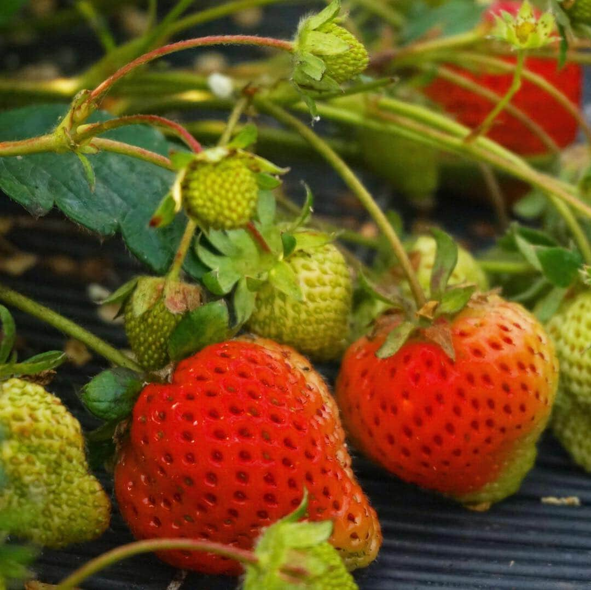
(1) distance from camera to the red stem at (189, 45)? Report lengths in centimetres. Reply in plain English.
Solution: I'd estimate 23 cm.
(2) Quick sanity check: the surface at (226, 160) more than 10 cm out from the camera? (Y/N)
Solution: Y
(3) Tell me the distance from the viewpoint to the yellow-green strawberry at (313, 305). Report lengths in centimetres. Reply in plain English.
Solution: I'd estimate 27 cm.
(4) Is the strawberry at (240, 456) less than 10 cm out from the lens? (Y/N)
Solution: N
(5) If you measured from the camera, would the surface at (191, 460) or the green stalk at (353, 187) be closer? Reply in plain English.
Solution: The surface at (191, 460) sits closer.
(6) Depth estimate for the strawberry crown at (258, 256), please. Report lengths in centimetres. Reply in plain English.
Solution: About 26 cm from the camera.
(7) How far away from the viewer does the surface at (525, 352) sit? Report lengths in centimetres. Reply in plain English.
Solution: Estimated at 26 cm.
